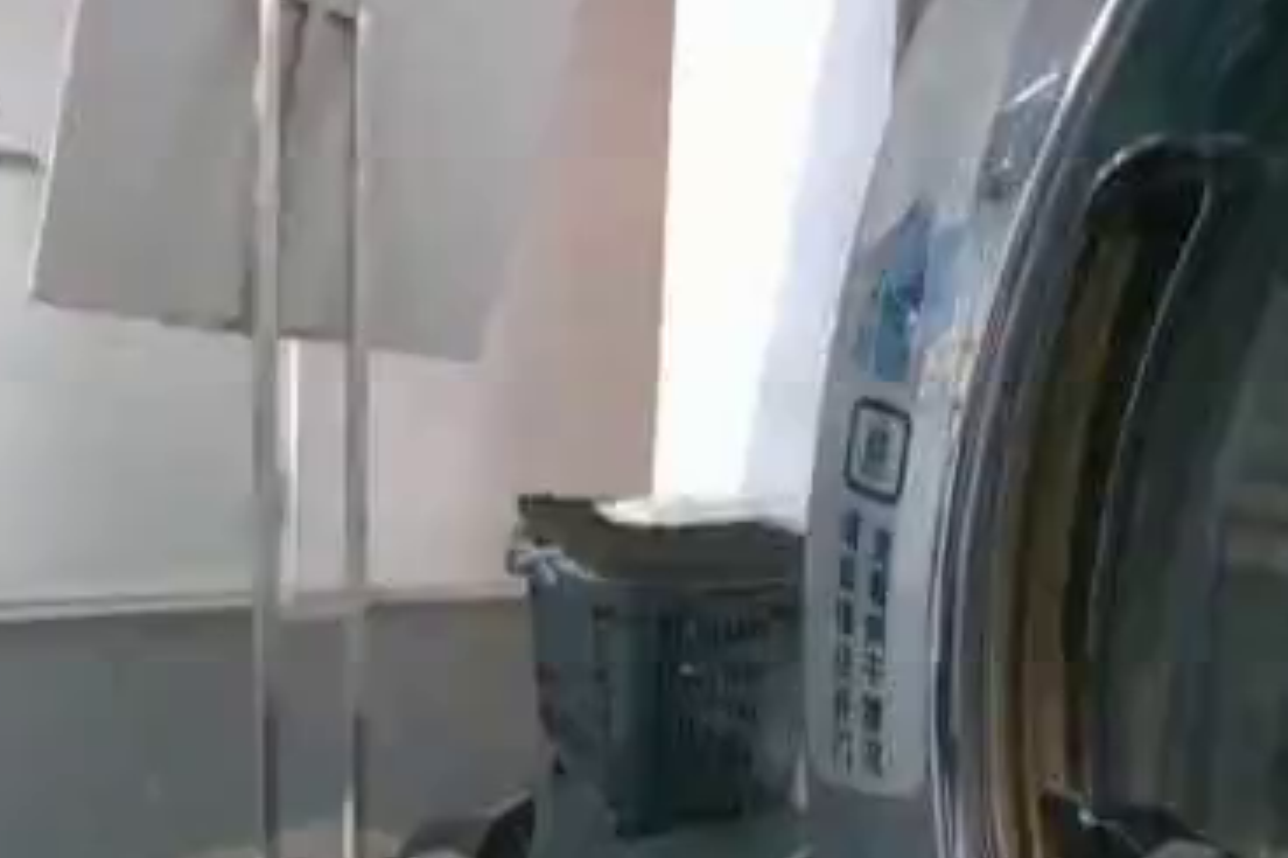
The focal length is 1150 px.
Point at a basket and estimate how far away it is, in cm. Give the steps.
Position in the image: (663, 604)
Opposite edges: (656, 527), (656, 831)
Span in the image = 831 - 527 = 304 px
Actual span: about 42.5 cm
Distance from the camera = focal length * actual span / span in the image = 1150 * 42.5 / 304 = 160.8 cm
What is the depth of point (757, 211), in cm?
179.2
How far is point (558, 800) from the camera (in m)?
1.723
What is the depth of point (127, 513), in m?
2.864
